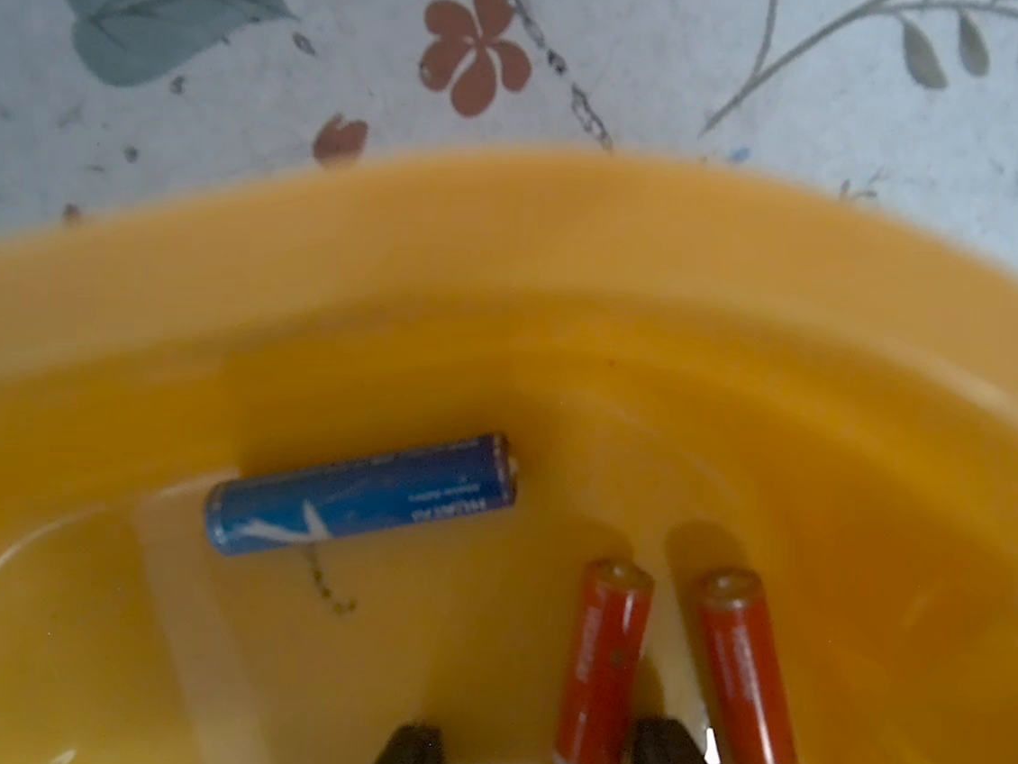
What is the maximum extent of the blue battery located at x=436, y=481? A rough figure will do. -> Probably 4 cm.
From where this photo was taken, how far away is the blue battery located at x=436, y=481? A rough figure will do. -> The depth is 8 cm.
